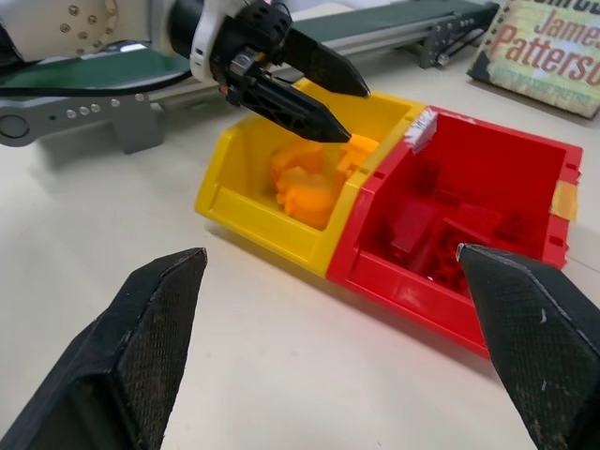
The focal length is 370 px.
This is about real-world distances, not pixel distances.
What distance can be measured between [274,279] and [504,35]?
47.4 cm

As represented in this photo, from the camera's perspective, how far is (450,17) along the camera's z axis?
0.532 metres

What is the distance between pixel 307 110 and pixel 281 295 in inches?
5.12

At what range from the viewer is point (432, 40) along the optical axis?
1.755 ft

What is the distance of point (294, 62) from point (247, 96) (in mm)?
64

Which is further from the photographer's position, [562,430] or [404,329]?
[404,329]

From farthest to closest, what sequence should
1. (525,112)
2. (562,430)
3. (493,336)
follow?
1. (525,112)
2. (493,336)
3. (562,430)

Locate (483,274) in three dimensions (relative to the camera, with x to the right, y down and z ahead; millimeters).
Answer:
(47, 12, 91)

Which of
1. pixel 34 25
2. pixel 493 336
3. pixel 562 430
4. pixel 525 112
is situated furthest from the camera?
pixel 525 112

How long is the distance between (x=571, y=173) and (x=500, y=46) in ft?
1.101

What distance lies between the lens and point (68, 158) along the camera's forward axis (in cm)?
38.5

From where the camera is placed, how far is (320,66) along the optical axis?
10.80 inches

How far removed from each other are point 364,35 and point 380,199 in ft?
1.063

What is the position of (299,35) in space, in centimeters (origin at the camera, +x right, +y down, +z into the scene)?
(0.3, -13.6, 26.2)

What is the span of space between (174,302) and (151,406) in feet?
0.069

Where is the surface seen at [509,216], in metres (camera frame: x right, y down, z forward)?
(0.180, -0.008, 0.307)

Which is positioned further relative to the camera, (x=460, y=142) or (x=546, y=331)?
(x=460, y=142)

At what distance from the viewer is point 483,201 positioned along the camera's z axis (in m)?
0.319

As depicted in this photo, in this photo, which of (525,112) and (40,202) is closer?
(40,202)

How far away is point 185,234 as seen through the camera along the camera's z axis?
31.0 cm

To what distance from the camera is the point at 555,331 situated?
65 mm

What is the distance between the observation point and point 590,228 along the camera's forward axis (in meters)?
0.318

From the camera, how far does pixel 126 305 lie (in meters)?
0.069
